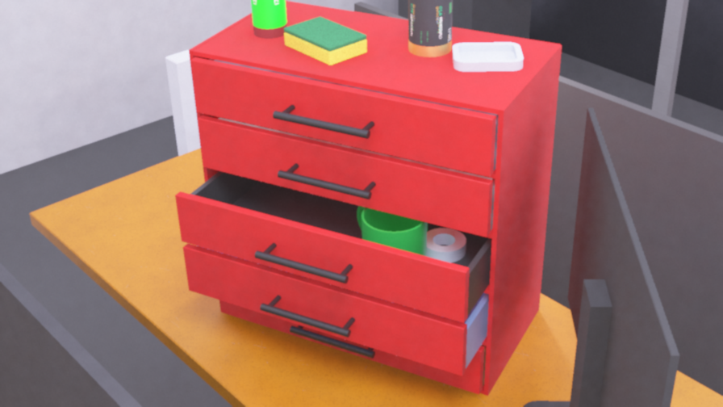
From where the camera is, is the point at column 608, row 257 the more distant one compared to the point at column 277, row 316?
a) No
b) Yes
a) No
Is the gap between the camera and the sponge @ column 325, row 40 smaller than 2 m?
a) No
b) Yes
b) Yes
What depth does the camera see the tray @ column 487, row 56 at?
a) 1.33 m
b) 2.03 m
a) 1.33 m
